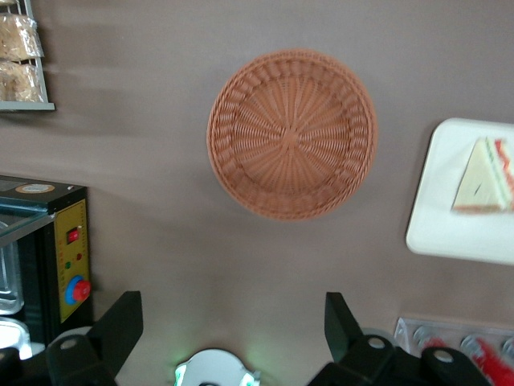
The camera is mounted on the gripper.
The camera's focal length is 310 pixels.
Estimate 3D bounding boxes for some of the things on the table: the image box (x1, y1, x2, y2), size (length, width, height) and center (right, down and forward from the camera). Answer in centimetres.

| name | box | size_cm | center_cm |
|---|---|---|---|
| round wicker basket | [207, 49, 377, 220] | [28.4, 28.3, 6.0] | [6.1, -9.6, 56.6] |

